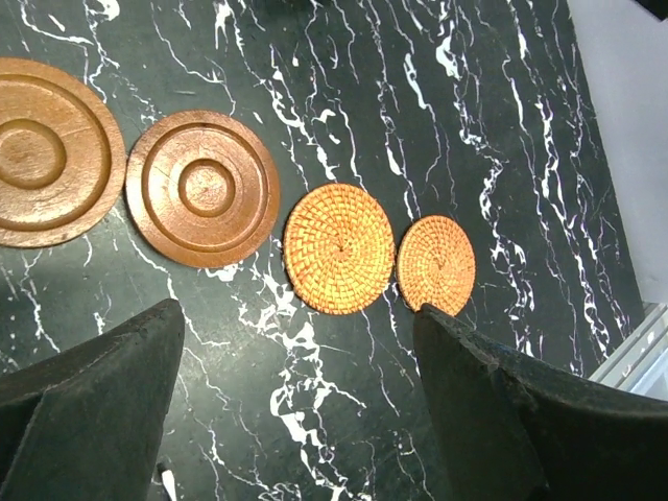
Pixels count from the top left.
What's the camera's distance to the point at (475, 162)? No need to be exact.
47 centimetres or so.

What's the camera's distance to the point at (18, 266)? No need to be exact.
25 centimetres or so.

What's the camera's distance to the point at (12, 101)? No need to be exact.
25 centimetres or so.

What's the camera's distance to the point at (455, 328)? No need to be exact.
11 centimetres or so.

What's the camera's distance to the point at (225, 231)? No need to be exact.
31 centimetres or so.

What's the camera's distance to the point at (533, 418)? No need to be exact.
7 centimetres or so.

